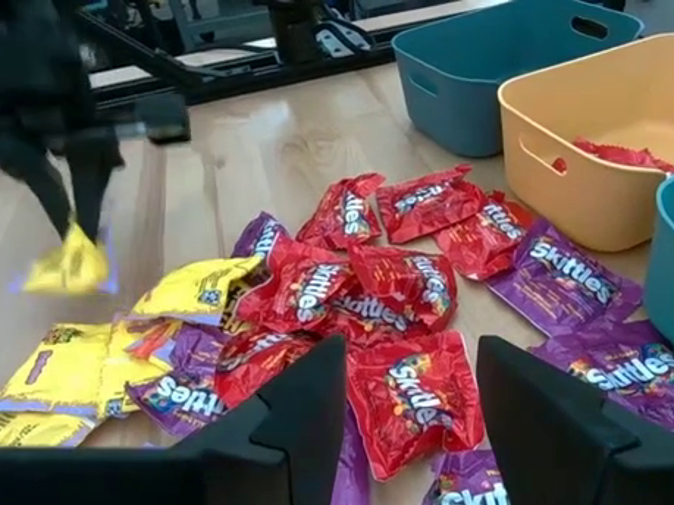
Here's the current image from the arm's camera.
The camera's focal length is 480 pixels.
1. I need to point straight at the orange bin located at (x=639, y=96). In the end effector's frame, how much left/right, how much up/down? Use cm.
Right by 22.3 centimetres and up by 5.0 centimetres.
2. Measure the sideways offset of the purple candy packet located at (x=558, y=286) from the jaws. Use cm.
Right by 10.6 centimetres.
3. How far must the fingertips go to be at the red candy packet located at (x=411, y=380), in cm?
14.6 centimetres.
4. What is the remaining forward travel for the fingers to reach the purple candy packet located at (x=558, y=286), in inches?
7.0 inches.
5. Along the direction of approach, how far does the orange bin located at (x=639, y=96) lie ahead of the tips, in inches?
13.5 inches.
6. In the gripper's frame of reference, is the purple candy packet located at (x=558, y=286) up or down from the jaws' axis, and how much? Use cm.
Down by 6.0 centimetres.
